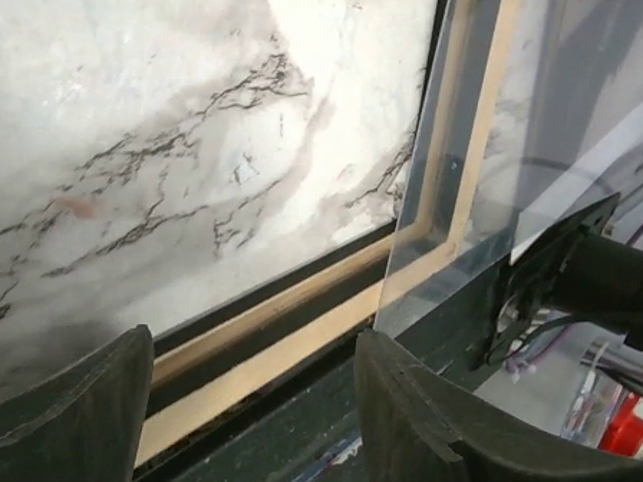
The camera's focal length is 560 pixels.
<question>Quick one: depth of the point at <511, 157>?</question>
<answer>12.0 inches</answer>
<question>Quick one: depth of the point at <60, 248>?</question>
<answer>5.1 inches</answer>
<question>how about the point at <128, 442>, is it farther than 6.1 inches from the camera</question>
<answer>no</answer>
<question>What distance is the point at <236, 333> from the camera at?</question>
<answer>7.0 inches</answer>
<question>What depth would a depth sensor at the camera report for the point at <392, 38>?</question>
<answer>7.6 inches</answer>
